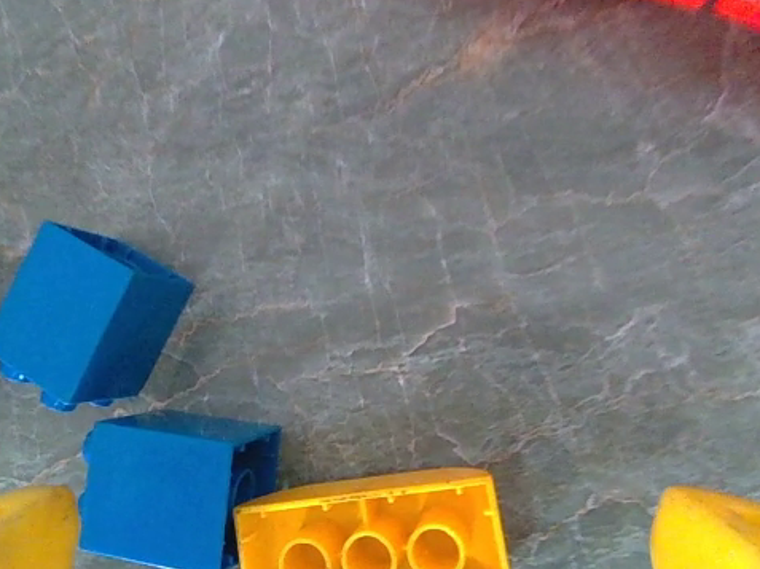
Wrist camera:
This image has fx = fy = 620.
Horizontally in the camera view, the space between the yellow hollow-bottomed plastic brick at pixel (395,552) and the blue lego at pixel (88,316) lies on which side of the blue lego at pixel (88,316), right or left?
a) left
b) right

b)

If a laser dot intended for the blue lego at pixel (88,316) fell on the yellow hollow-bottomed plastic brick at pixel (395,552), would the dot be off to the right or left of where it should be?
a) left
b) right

b)

